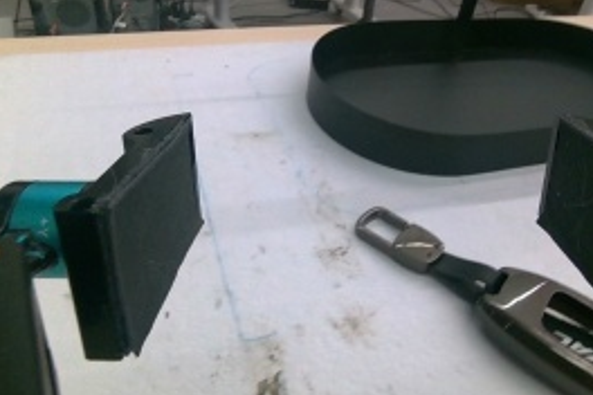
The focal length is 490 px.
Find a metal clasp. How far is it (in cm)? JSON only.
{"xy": [416, 247], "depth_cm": 22.5}
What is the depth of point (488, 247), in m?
0.242
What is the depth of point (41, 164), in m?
0.253
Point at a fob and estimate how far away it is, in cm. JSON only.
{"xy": [546, 324], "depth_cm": 19.3}
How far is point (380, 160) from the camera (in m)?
0.284
